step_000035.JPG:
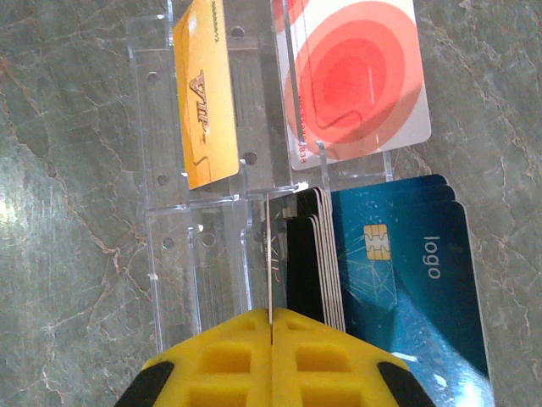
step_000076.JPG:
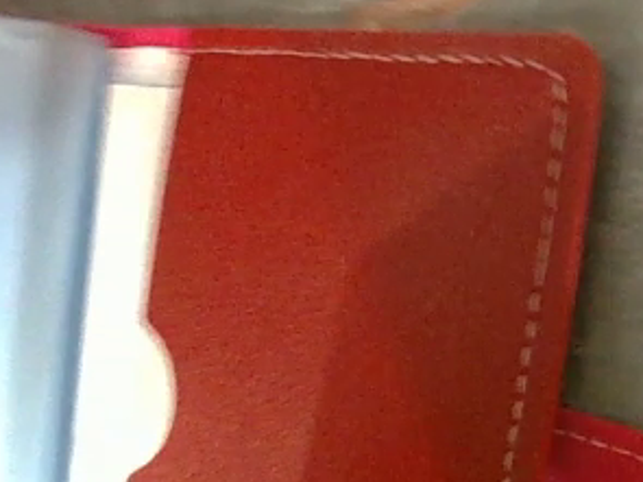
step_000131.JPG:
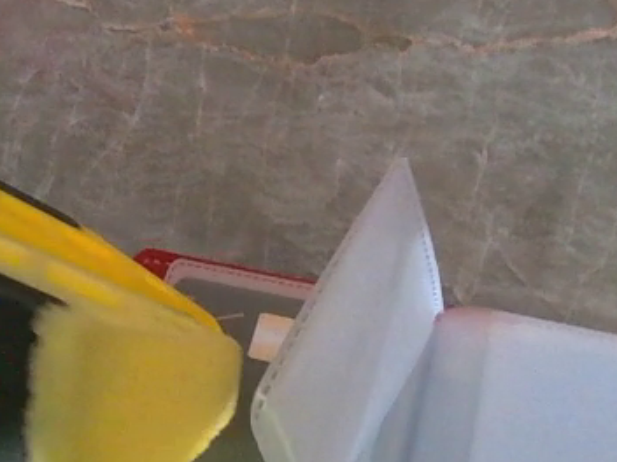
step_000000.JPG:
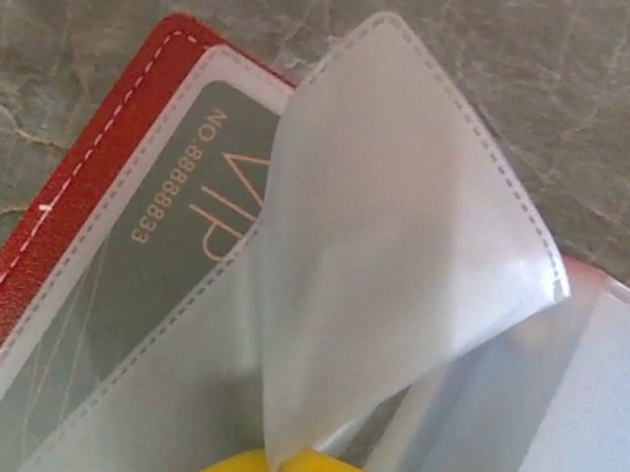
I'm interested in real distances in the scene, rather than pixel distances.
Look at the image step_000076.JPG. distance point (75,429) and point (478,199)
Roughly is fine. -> Roughly 0.07 metres
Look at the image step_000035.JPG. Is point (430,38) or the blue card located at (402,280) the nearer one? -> The blue card located at (402,280)
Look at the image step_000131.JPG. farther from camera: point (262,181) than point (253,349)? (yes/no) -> Yes
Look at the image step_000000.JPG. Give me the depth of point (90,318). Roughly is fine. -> Roughly 0.10 metres
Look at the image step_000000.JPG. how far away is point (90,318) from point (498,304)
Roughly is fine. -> Roughly 0.06 metres
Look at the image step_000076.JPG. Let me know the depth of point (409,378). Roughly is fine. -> Roughly 0.10 metres
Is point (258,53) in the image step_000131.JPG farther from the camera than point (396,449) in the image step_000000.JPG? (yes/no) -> Yes
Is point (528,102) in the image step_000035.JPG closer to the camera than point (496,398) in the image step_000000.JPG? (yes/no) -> No
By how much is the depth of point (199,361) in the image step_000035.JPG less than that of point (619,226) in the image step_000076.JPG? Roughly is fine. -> 0.03 metres
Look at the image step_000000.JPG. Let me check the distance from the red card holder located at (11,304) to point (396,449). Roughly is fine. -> Roughly 0.07 metres
